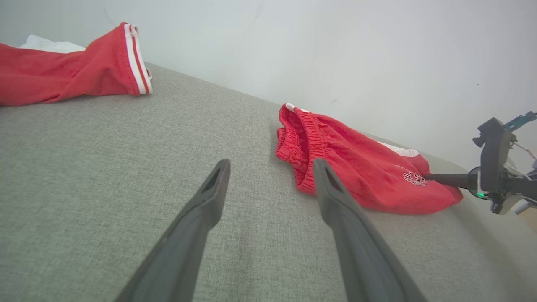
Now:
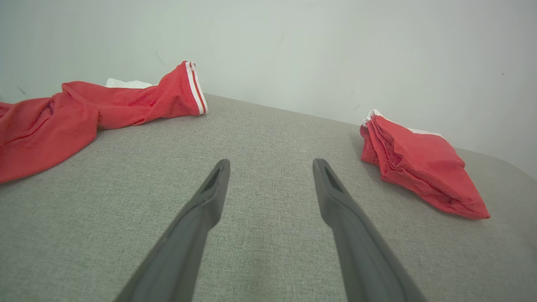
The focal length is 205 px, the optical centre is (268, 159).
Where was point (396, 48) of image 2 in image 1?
[380, 42]
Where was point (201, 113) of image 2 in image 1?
[142, 93]
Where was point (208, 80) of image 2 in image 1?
[168, 51]
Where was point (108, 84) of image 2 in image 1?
[28, 42]
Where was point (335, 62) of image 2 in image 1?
[315, 49]
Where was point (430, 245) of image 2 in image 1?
hidden
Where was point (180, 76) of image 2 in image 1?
[115, 43]
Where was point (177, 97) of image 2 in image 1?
[107, 69]
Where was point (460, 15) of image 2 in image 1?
[448, 17]
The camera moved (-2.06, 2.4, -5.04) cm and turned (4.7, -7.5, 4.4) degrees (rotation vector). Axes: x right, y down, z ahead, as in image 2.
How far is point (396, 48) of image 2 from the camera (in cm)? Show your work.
Same point in image 1: (380, 42)
Lens distortion: small
Without the rotation = (380, 42) rotated by (-4.7, 7.5, -4.4) degrees = (402, 46)
Parallax in x = 402 - 396 = 6 px, too small to triangulate
Estimated depth ≈ 53.3 cm
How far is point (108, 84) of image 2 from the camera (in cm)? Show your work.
Same point in image 1: (28, 42)
Lens distortion: too large to triangulate
Estimated depth ≈ 40.1 cm
